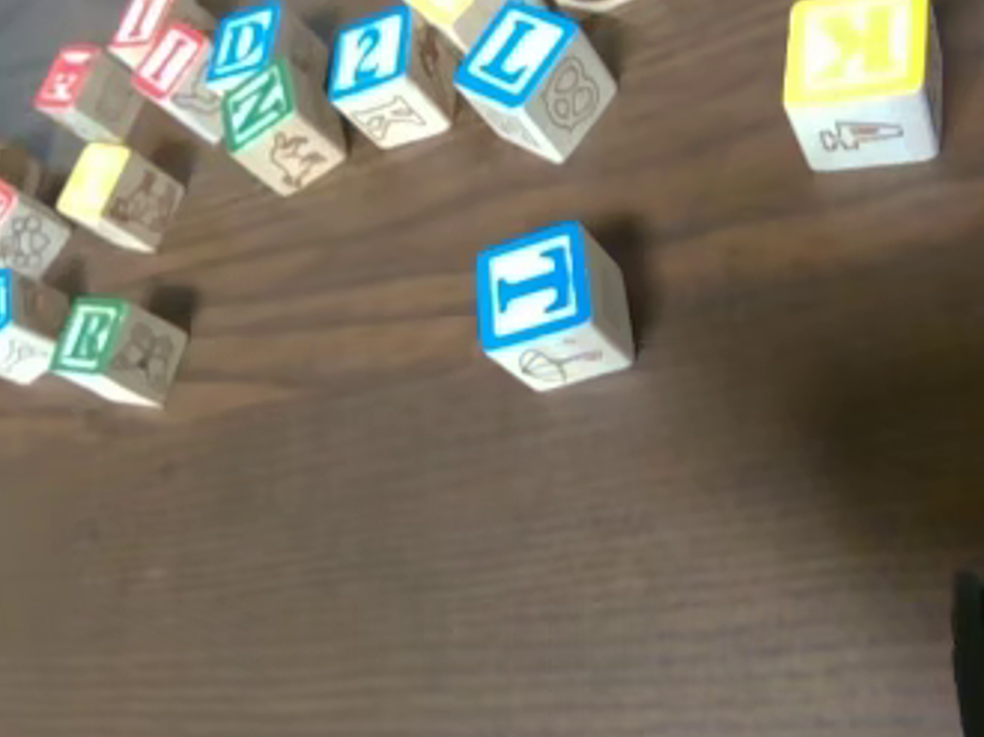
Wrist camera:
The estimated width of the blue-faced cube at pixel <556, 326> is 1.5in.
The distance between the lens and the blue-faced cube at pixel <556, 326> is 9.3in.
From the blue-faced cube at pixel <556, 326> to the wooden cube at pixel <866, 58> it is 3.6in.
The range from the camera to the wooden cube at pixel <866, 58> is 8.6in.
